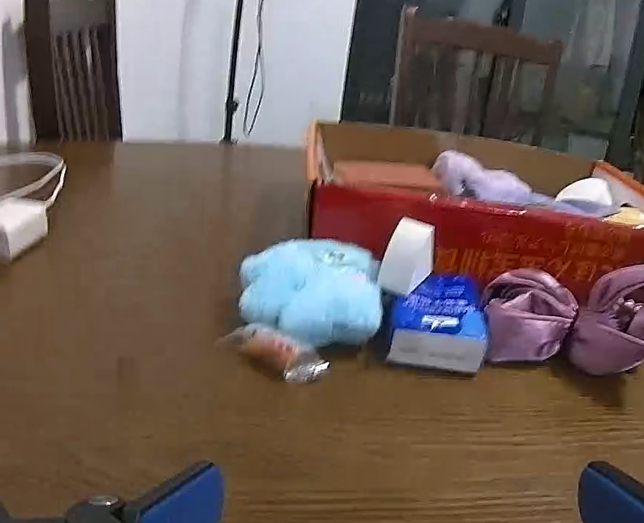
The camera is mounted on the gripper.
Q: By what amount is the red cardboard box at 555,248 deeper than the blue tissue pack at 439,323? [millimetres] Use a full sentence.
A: The red cardboard box at 555,248 is farther from the camera than the blue tissue pack at 439,323 by 80 mm.
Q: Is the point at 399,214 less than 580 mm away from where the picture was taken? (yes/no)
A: Yes.
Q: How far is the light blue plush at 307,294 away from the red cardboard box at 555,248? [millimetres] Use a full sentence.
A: The straight-line distance between the light blue plush at 307,294 and the red cardboard box at 555,248 is 191 mm.
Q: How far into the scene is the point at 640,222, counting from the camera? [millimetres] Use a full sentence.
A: The point at 640,222 is at a depth of 449 mm.
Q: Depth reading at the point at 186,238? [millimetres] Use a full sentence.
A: Looking through the camera, the point at 186,238 is about 444 mm away.
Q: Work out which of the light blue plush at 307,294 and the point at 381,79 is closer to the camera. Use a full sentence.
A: Of the light blue plush at 307,294 and the point at 381,79, the one in front from the camera's view is the light blue plush at 307,294.
